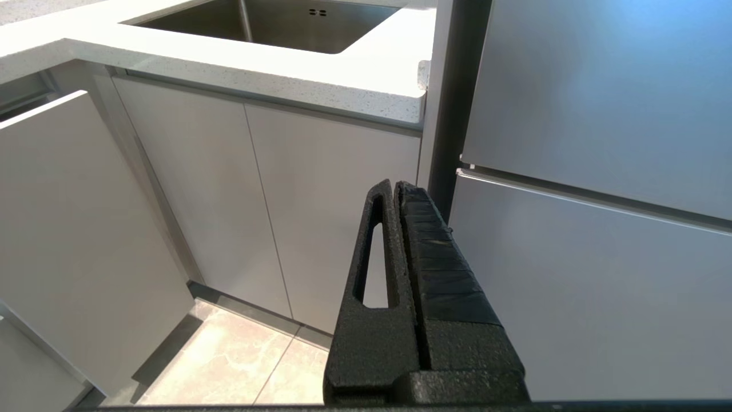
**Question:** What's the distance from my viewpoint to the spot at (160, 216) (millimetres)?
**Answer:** About 923 millimetres from the camera.

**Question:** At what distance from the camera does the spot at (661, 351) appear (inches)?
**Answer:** It's about 19.3 inches away.

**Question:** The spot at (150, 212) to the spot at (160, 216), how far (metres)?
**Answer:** Best guess: 0.060 metres.

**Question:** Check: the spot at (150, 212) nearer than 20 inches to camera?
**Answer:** no

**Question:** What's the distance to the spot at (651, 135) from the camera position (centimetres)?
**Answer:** Its depth is about 34.8 centimetres.

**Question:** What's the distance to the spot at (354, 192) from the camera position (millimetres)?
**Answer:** Maybe 650 millimetres.

